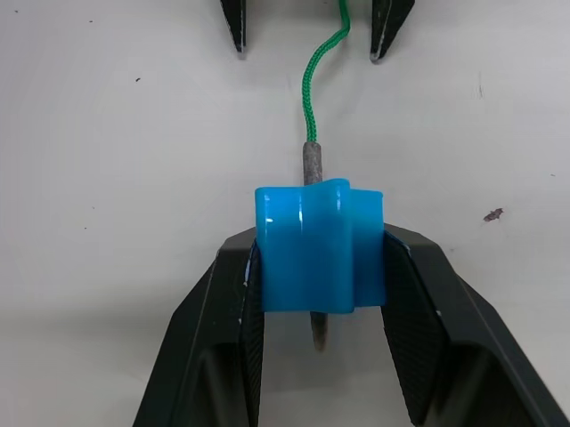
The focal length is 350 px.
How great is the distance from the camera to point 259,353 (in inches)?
2.94

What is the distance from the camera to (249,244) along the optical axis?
0.08 meters

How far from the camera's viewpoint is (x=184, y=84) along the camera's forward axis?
0.12 m

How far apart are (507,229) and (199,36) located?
12.1 cm

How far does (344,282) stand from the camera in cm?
7.6

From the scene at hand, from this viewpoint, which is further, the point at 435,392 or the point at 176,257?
the point at 176,257

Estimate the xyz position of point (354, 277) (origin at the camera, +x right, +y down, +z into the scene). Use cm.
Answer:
(1.6, 1.5, 8.1)

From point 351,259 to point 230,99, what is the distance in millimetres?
68

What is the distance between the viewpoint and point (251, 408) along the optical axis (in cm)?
6.6

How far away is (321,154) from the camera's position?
0.341ft

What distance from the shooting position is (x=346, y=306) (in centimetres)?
7.5

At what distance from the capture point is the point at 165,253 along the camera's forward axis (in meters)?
0.10

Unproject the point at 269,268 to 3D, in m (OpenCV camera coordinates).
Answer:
(-0.004, 0.013, 0.081)

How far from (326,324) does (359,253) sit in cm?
2.3

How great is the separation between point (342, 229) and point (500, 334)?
0.04 m

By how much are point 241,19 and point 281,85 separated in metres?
0.02

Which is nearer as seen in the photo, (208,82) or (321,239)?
(321,239)

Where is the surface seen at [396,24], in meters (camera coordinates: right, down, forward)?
(0.036, -0.059, 0.110)

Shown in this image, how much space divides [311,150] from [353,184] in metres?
0.02

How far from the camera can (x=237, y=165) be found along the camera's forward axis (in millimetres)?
109

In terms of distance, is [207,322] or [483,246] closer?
[207,322]
